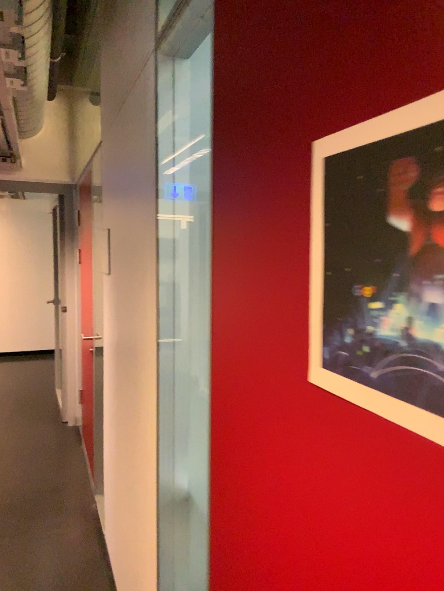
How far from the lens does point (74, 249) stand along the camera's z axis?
420 cm

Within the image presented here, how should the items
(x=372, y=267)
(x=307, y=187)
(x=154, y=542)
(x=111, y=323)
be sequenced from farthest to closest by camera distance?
1. (x=111, y=323)
2. (x=154, y=542)
3. (x=307, y=187)
4. (x=372, y=267)

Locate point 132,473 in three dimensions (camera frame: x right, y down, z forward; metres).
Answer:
(-0.35, 0.73, 1.93)

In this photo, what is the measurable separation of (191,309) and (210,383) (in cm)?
47

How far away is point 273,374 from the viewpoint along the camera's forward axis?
684mm

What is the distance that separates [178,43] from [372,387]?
1081 mm

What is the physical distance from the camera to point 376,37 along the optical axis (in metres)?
0.46

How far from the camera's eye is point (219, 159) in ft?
2.79

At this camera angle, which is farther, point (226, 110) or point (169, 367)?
point (169, 367)

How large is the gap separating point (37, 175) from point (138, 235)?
2.87 meters

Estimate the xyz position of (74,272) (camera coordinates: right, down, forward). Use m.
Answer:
(-1.28, -0.14, 4.28)

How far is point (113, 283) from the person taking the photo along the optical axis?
6.02 feet

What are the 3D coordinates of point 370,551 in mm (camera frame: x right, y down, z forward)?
(147, 260, 486)

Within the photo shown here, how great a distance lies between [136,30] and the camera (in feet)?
5.45

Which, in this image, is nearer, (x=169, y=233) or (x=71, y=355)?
(x=169, y=233)

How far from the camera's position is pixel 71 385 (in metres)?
4.29

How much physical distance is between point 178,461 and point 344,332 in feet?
3.24

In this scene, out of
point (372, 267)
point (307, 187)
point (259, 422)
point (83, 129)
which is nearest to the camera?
point (372, 267)

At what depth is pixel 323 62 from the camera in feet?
1.80

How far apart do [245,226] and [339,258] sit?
0.26m

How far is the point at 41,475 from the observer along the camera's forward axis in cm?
353

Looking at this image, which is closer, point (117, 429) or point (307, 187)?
point (307, 187)

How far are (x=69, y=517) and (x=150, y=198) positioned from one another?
7.35 ft
